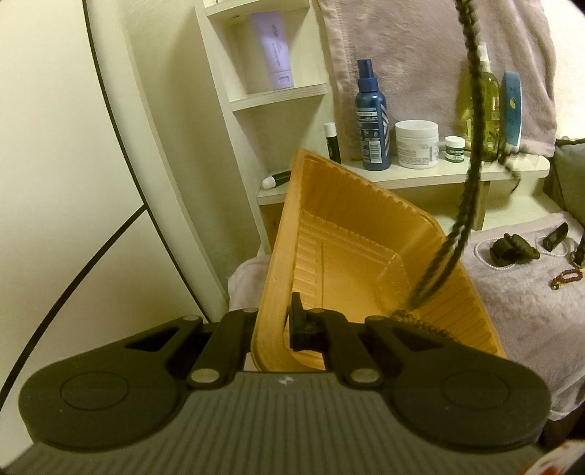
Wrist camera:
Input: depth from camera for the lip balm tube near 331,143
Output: roughly 350 millimeters
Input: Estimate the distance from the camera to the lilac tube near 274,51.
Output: roughly 275 millimeters
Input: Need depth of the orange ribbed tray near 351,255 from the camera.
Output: roughly 295 millimeters
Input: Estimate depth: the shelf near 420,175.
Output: roughly 315 millimeters
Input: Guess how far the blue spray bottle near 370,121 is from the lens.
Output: roughly 312 millimeters
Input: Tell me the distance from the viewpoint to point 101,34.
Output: roughly 266 millimeters
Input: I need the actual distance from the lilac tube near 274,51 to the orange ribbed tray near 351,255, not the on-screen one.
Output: roughly 260 millimeters
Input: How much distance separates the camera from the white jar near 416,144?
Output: roughly 311 millimeters
